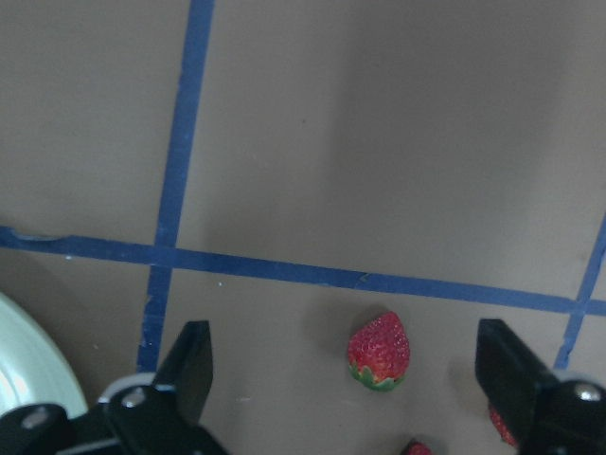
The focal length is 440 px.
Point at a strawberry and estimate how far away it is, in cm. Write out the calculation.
Pixel: (377, 351)
Edge pixels: (364, 327), (397, 384)
Apparent size = sqrt((397 - 364)**2 + (384 - 327)**2) = 66 px
True size ~ 3.1 cm
Depth = focal length * true size / apparent size = 440 * 3.1 / 66 = 20.7 cm
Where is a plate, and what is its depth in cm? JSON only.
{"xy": [36, 374], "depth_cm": 19.4}
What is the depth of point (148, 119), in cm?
19.4
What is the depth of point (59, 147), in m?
0.190
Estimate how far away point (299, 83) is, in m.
0.203
